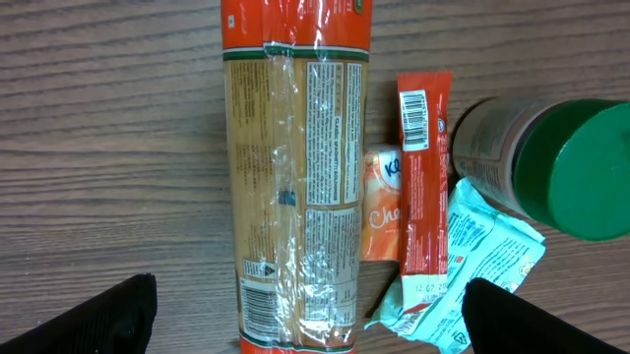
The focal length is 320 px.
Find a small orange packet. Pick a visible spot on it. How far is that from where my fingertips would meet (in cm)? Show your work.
Where the fingertips would meet: pixel (311, 292), depth ≈ 9.5 cm
Small orange packet: pixel (379, 212), depth ≈ 19.9 cm
Ahead = object depth - fingertip depth = 19.9 - 9.5 = 10.4 cm
Right of the fingertips ≈ 4.2 cm
Down from the fingertips ≈ -1.2 cm
Straight-line distance = sqrt(ahead^2 + right^2 + down^2) = sqrt(10.4^2 + 4.2^2 + (-1.2)^2) = 11.3 cm
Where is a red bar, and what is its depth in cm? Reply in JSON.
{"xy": [421, 187], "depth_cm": 18.8}
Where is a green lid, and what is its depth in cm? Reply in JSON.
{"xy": [561, 168], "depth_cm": 14.1}
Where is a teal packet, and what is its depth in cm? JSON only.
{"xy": [483, 265], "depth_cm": 21.7}
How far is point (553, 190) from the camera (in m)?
0.14
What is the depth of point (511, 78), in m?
0.21
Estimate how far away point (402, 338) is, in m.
0.26
